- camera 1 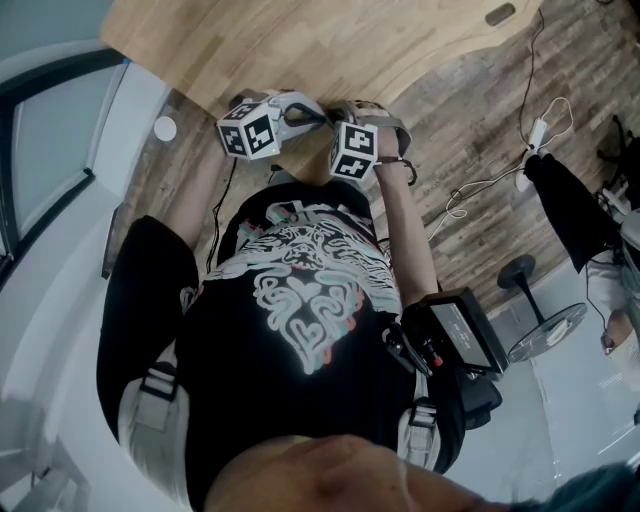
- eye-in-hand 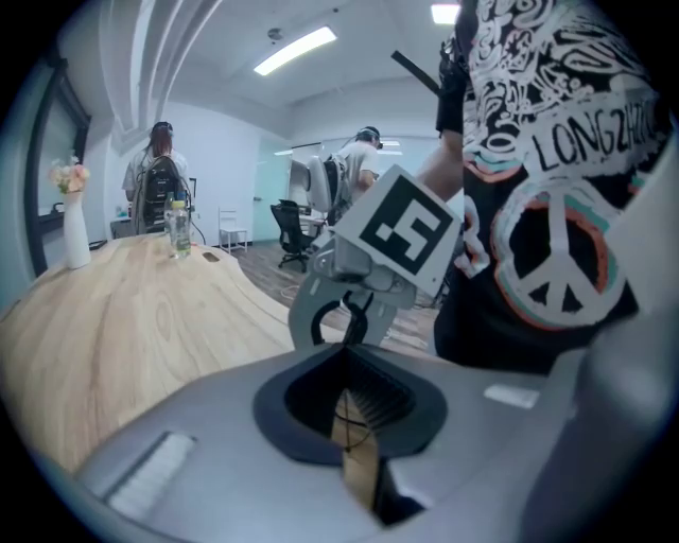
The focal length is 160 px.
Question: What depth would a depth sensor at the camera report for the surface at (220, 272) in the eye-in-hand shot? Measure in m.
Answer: 0.34 meters.

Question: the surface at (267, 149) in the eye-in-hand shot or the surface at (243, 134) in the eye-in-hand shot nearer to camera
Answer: The surface at (243, 134) in the eye-in-hand shot.

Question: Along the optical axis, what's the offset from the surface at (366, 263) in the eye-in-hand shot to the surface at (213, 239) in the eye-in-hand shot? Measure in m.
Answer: 2.47 meters.

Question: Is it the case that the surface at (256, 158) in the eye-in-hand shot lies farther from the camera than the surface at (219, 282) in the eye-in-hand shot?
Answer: Yep.

